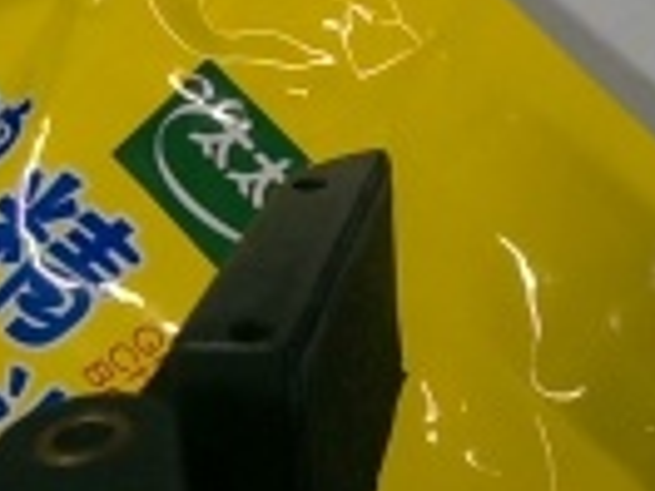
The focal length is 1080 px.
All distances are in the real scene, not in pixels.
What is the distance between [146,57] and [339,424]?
0.302ft

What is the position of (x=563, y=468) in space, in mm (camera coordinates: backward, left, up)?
(-122, -27, -25)

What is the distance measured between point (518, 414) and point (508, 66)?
4.3 cm

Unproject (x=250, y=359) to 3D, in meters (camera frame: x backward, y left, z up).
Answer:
(-0.071, 0.004, -0.007)

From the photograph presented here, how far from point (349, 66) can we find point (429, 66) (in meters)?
0.012

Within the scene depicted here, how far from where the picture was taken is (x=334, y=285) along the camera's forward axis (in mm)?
80

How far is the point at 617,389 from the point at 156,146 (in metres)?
0.073

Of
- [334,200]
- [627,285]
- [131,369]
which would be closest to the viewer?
[334,200]

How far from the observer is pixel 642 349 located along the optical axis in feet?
0.386

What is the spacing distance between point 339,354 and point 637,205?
0.055 meters

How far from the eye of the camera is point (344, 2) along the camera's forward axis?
14.9cm

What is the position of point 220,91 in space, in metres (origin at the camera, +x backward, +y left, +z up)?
(-0.154, 0.014, 0.021)

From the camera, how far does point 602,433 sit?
120mm

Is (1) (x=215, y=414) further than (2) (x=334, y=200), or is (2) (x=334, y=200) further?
(2) (x=334, y=200)

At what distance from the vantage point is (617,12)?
0.143 meters

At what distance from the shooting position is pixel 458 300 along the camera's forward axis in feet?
0.441

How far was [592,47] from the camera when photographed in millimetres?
144

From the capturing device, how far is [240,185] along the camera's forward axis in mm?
153

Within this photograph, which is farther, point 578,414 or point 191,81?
point 191,81

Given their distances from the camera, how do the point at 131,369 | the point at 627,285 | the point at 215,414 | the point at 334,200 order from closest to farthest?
the point at 215,414 → the point at 334,200 → the point at 627,285 → the point at 131,369

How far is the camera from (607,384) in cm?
12.0

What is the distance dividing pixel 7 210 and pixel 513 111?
0.244ft
